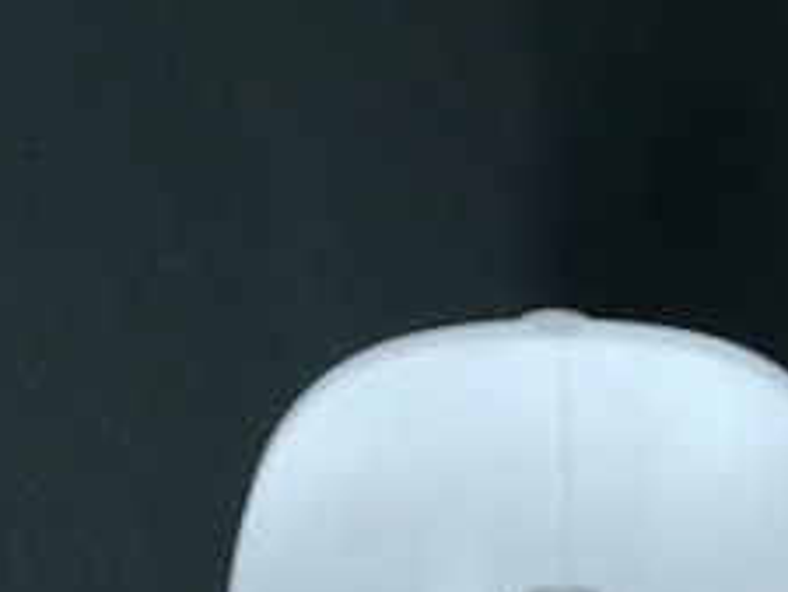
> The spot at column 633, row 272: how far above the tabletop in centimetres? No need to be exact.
0
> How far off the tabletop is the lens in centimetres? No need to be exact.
20
